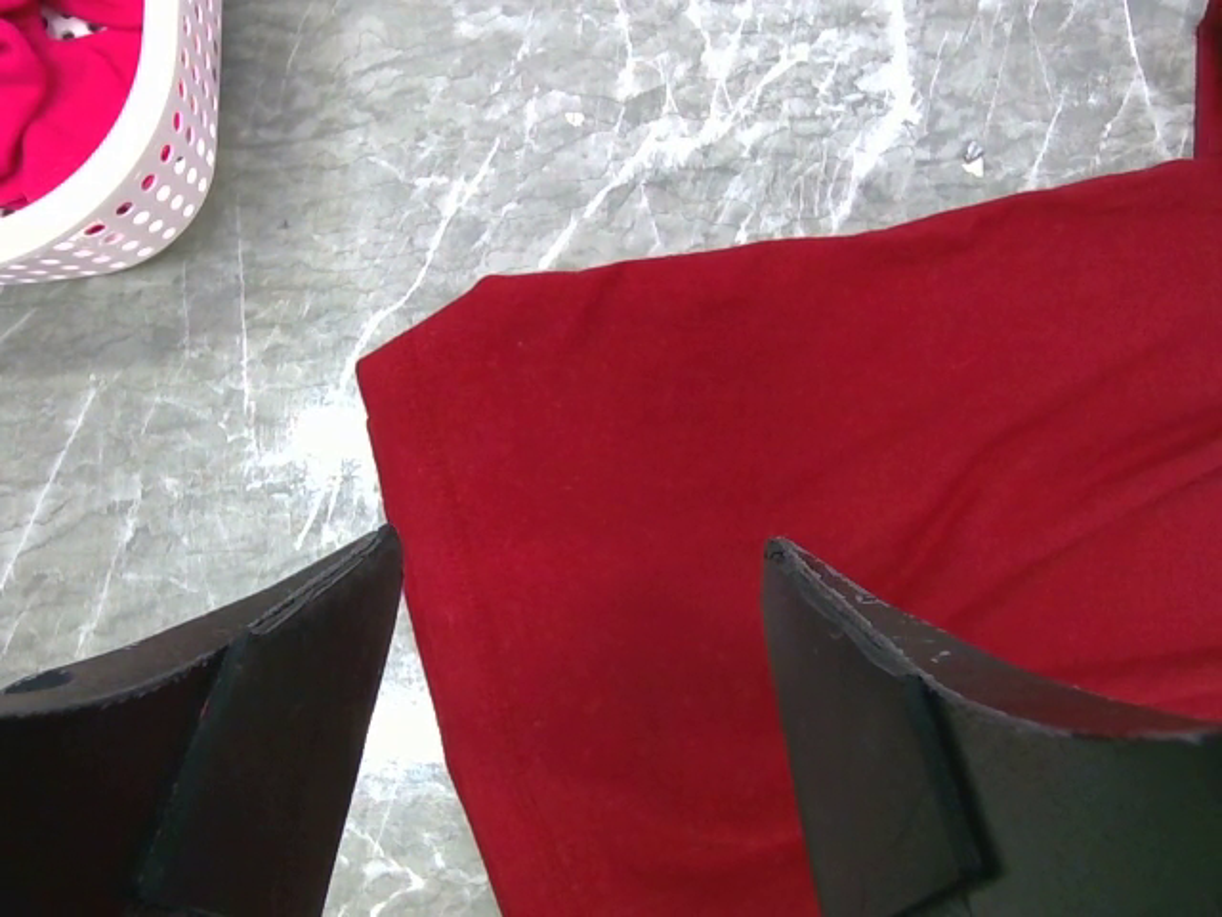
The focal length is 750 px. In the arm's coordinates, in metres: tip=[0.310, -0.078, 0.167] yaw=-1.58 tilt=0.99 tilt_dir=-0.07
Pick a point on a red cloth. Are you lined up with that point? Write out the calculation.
Red cloth: pixel (965, 402)
Spot straight below the gripper: (560, 548)
Error right in the image ≈ 0.169 m
Error up in the image ≈ 0.064 m
Image right, in the arm's axes = (cos(yaw), sin(yaw)) = (cos(-1.58), sin(-1.58)) = (-0.009, -1.000)
Image up, in the arm's axes = (-sin(yaw), cos(yaw)) = (1.000, -0.009)
Move = error right × image right + error up × image up = 0.169 × (-0.009, -1.000) + 0.064 × (1.000, -0.009) = (0.062, -0.170) m
Goal = tip + move = (0.310, -0.078) + (0.062, -0.170) = (0.372, -0.248) m
Length of the move = √(0.062² + (-0.170)²) = 0.181 m
Lined up (within 0.02 m)? 0.181 ≥ 0.02, so no
